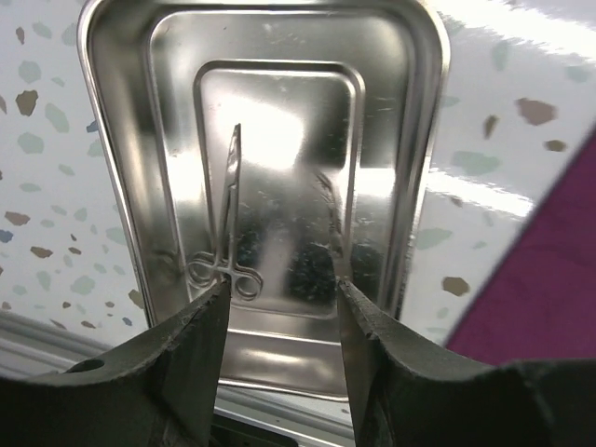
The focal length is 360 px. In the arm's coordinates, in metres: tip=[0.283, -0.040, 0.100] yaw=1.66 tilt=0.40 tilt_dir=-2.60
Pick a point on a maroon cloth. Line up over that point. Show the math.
Maroon cloth: at (535, 311)
Where the gripper would land: (314, 200)
Error right in the picture: about 0.148 m
Error up in the picture: about -0.066 m
Picture right, in the arm's axes = (cos(yaw), sin(yaw)) = (cos(1.66), sin(1.66)) = (-0.089, 0.996)
Picture up, in the arm's axes = (-sin(yaw), cos(yaw)) = (-0.996, -0.089)
Move = error right * picture right + error up * picture up = 0.148 * (-0.089, 0.996) + (-0.066) * (-0.996, -0.089) = (0.053, 0.153) m
New position = tip + move = (0.283, -0.040) + (0.053, 0.153) = (0.336, 0.113) m
Distance to move = sqrt(0.053^2 + 0.153^2) = 0.162 m
Lined up before the move (within 0.02 m)? 0.162 >= 0.02, so no
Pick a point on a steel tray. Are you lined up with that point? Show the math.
Steel tray: at (330, 83)
Where the gripper would land: (314, 200)
Error right in the picture: about 0.007 m
Error up in the picture: about 0.069 m
Picture right, in the arm's axes = (cos(yaw), sin(yaw)) = (cos(1.66), sin(1.66)) = (-0.089, 0.996)
Picture up, in the arm's axes = (-sin(yaw), cos(yaw)) = (-0.996, -0.089)
Move = error right * picture right + error up * picture up = 0.007 * (-0.089, 0.996) + 0.069 * (-0.996, -0.089) = (-0.069, 0.001) m
New position = tip + move = (0.283, -0.040) + (-0.069, 0.001) = (0.214, -0.039) m
Distance to move = sqrt((-0.069)^2 + 0.001^2) = 0.069 m
Lined up (within 0.02 m)? 0.069 >= 0.02, so no
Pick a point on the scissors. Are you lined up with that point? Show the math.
Scissors: at (245, 279)
Where the gripper would land: (314, 200)
Error right in the picture: about -0.049 m
Error up in the picture: about -0.067 m
Picture right, in the arm's axes = (cos(yaw), sin(yaw)) = (cos(1.66), sin(1.66)) = (-0.089, 0.996)
Picture up, in the arm's axes = (-sin(yaw), cos(yaw)) = (-0.996, -0.089)
Move = error right * picture right + error up * picture up = -0.049 * (-0.089, 0.996) + (-0.067) * (-0.996, -0.089) = (0.071, -0.043) m
New position = tip + move = (0.283, -0.040) + (0.071, -0.043) = (0.354, -0.083) m
Distance to move = sqrt(0.071^2 + (-0.043)^2) = 0.083 m
Lined up (within 0.02 m)? 0.083 >= 0.02, so no
